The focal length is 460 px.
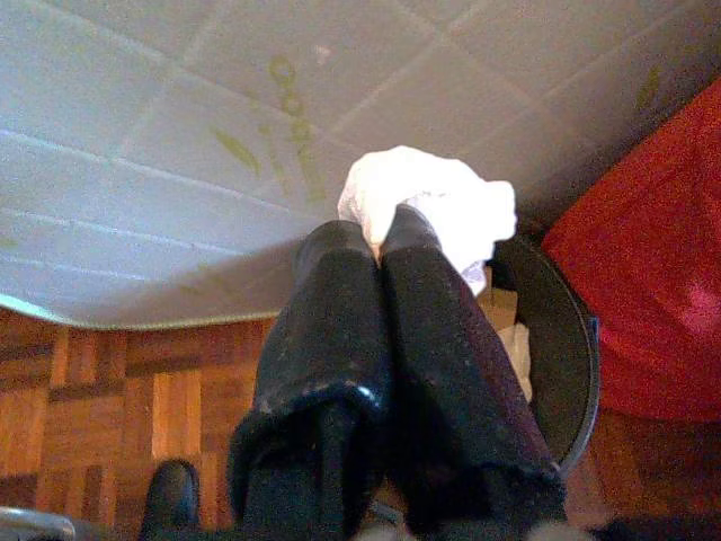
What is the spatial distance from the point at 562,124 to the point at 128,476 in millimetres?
745

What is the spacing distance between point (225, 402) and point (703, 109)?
0.675m

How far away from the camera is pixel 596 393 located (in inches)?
16.00

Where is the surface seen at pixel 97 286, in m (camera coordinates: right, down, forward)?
(-0.300, 0.024, 0.527)

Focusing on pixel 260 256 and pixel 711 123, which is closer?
pixel 711 123

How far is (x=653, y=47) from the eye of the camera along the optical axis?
0.294 metres

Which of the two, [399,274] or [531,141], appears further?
[531,141]

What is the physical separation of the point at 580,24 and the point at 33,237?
0.444 meters

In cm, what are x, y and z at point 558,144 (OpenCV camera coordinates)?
(16.8, -10.1, 37.9)

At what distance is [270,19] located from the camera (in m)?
0.230

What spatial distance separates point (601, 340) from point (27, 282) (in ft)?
1.932

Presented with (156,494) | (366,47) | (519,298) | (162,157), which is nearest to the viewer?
(366,47)

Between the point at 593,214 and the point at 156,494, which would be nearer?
the point at 593,214

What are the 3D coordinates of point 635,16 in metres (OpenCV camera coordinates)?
(0.166, -0.148, 0.270)

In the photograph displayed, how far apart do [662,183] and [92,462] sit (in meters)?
0.815

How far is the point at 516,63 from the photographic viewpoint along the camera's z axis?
28.0cm

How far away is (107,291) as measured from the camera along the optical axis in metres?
0.545

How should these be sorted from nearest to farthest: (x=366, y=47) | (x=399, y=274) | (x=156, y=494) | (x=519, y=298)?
(x=399, y=274)
(x=366, y=47)
(x=519, y=298)
(x=156, y=494)

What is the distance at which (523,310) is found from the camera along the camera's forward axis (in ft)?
1.646

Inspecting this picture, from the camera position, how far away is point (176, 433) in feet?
2.306

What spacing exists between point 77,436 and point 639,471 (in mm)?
839

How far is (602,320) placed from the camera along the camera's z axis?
0.420 meters

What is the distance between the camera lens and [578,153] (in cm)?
40.0
